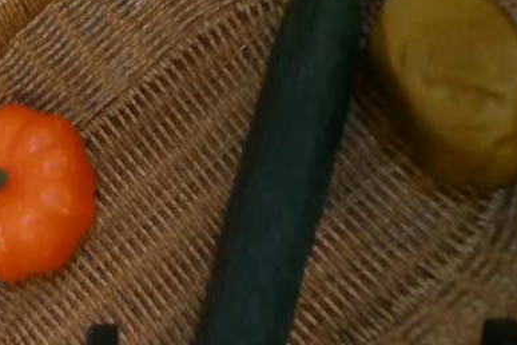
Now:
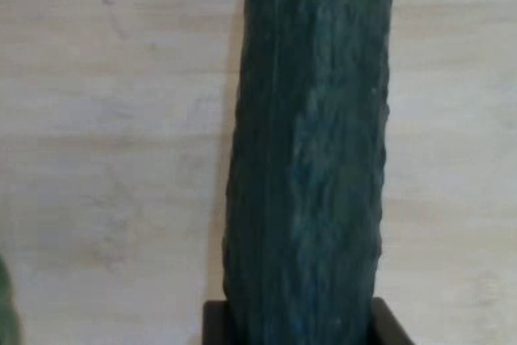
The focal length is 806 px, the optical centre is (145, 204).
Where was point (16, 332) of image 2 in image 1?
out of view
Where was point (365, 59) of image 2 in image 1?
moved
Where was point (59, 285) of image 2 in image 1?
out of view
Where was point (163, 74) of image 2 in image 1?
out of view
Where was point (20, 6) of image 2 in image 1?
out of view
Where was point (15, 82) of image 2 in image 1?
out of view
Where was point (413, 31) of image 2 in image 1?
out of view
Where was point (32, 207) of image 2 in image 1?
out of view
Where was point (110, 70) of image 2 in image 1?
out of view
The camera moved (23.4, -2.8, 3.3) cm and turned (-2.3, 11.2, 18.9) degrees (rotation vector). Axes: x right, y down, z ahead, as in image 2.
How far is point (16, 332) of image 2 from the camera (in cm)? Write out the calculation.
Match in image 1: out of view, so can't triangulate
Depth ≈ 30.3 cm
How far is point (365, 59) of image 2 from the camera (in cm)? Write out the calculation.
Match in image 1: it moved, so can't triangulate
Depth ≈ 16.1 cm
